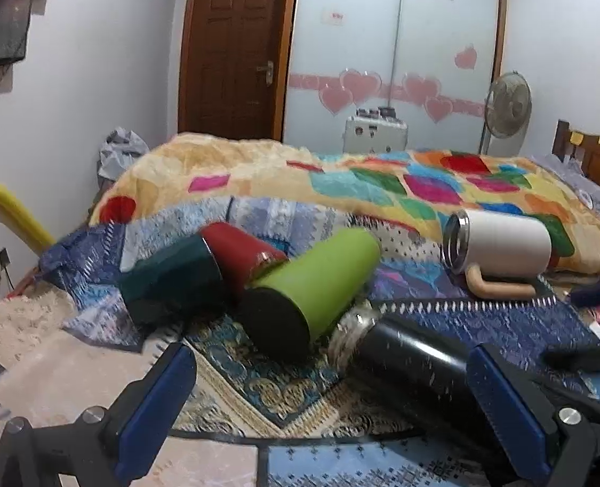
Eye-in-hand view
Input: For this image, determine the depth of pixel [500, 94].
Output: It's roughly 1463 millimeters from the lens.
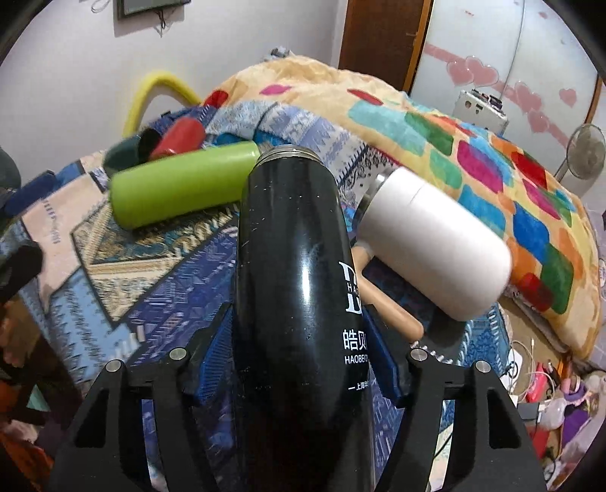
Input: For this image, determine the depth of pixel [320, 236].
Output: It's roughly 107 millimeters from the lens.
